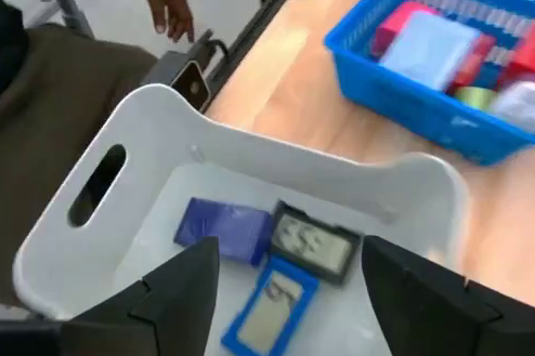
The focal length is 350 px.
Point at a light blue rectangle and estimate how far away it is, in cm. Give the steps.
Pixel: (428, 48)
Opposite edges: (399, 34), (460, 62)
Size in the image = sqrt((460 - 399)^2 + (62 - 34)^2) = 67 px
True size ≈ 4.3 cm
Distance = focal length * true size / size in the image = 350 * 4.3 / 67 = 22.5 cm
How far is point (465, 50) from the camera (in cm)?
22.2
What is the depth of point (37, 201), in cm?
49.4
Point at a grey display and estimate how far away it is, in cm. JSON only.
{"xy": [314, 245], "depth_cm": 22.4}
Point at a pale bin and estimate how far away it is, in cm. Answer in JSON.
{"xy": [126, 135], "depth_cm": 21.5}
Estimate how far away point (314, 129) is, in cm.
27.8
